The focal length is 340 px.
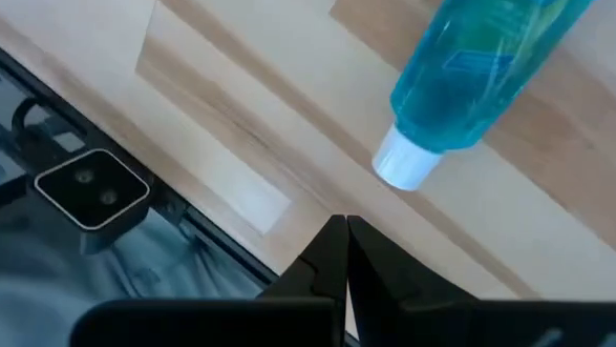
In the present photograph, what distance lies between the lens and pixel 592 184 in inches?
4.89

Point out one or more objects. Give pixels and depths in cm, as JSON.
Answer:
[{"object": "translucent blue tube", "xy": [482, 65], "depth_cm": 10.3}]

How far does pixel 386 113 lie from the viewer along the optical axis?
0.465 feet

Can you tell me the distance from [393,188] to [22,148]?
20.9 cm

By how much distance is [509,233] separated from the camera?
14.5 cm

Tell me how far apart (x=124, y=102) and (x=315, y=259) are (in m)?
0.174

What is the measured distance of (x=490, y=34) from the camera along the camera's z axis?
0.324 feet

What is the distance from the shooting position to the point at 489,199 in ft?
0.464

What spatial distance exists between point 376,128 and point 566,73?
0.069m

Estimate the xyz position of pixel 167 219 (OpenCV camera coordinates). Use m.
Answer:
(-0.090, 0.029, 0.220)

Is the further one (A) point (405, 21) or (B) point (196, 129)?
(B) point (196, 129)

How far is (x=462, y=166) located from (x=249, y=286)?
0.515 ft

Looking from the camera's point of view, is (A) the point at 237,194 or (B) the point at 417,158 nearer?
(B) the point at 417,158

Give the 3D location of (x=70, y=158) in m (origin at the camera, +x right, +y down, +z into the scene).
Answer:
(-0.135, -0.009, 0.195)

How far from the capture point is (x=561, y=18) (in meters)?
0.094

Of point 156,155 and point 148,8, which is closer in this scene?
point 148,8

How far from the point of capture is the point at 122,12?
0.554 ft

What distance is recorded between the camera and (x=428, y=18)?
120 mm
